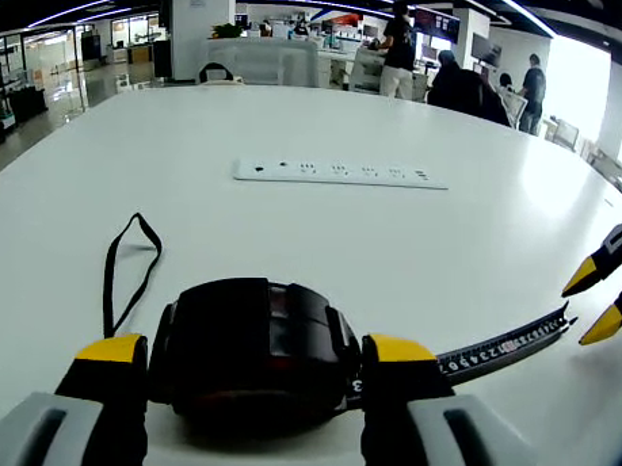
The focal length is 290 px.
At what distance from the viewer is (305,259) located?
9.63 inches

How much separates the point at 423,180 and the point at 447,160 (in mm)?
142

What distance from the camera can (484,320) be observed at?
210 mm

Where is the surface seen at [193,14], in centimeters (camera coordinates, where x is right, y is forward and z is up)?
(-179.7, 331.0, 356.3)

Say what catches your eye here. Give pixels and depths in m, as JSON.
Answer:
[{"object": "tape measure case", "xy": [252, 333], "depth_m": 0.092}]

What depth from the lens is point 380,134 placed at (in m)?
0.535

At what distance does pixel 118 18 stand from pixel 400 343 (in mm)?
6631

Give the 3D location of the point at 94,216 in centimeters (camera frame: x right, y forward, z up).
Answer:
(-23.2, 24.2, 1.3)

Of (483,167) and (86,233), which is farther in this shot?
(483,167)

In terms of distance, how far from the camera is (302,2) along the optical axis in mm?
4592

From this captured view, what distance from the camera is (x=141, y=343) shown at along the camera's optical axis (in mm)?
92

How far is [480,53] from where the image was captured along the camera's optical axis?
2.698 metres

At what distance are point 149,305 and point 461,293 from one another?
26.3 cm

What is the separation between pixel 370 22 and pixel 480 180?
621.7 centimetres

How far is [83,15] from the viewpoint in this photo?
308.4cm

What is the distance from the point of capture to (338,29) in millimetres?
4668

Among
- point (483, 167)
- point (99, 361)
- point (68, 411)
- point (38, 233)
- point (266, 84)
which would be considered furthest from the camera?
point (266, 84)

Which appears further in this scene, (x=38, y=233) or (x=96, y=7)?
(x=96, y=7)
